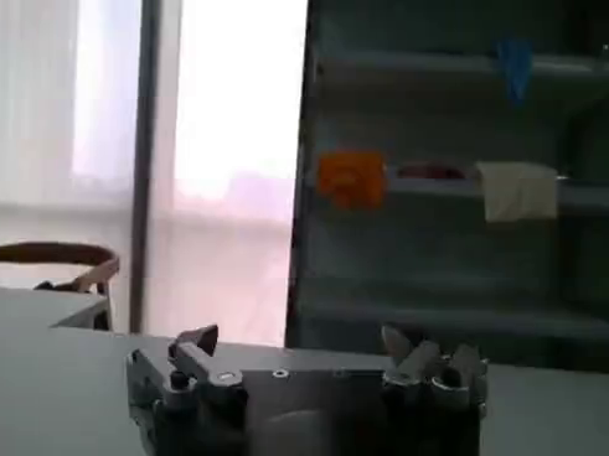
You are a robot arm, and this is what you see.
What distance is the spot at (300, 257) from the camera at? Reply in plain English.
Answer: Estimated at 1.53 m.
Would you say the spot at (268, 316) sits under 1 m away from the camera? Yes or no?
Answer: no
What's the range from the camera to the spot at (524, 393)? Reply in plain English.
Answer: About 0.52 m.
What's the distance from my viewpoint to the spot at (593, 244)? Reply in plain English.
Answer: That's 1.34 m.
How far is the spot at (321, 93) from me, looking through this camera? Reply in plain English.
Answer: It's roughly 1.47 m from the lens.
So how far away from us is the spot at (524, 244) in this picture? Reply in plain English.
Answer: Roughly 1.52 m.
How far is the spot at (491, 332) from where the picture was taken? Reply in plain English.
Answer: Its depth is about 1.49 m.
